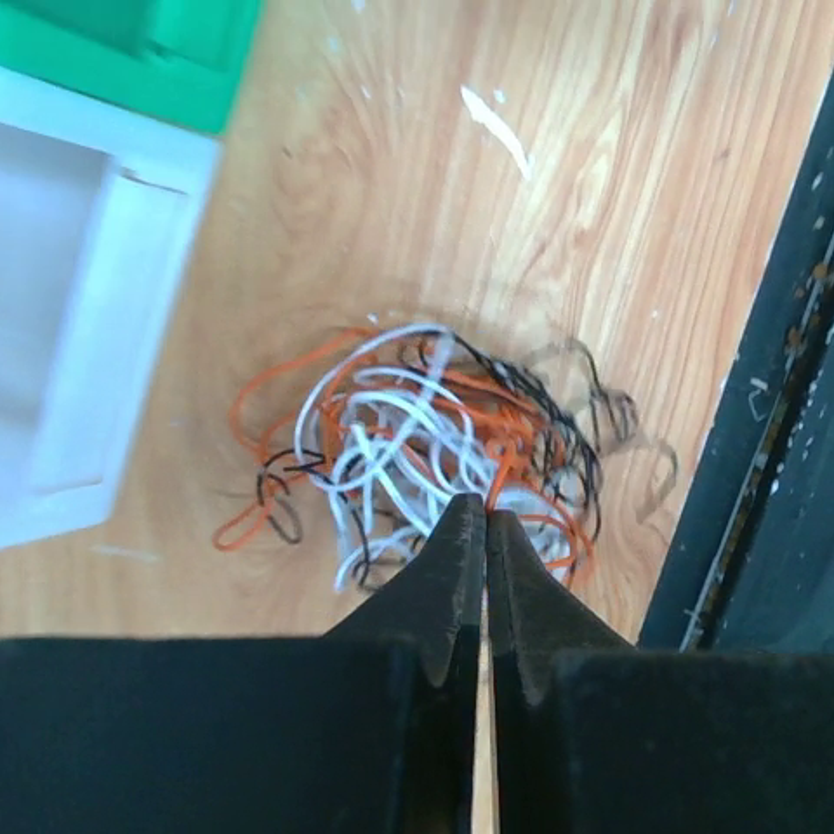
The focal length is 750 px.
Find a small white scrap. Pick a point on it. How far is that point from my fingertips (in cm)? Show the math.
Where the fingertips would meet: pixel (485, 518), depth ≈ 14.9 cm
Small white scrap: pixel (478, 108), depth ≈ 23.8 cm
Forward = object depth - fingertip depth = 23.8 - 14.9 = 8.9 cm
Right of the fingertips ≈ -0.3 cm
Down from the fingertips ≈ -11.9 cm
Straight-line distance = √(forward² + right² + down²) = √(8.9² + (-0.3)² + (-11.9)²) = 14.9 cm
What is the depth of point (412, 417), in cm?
24.4
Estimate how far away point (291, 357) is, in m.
0.254
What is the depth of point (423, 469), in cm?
25.1
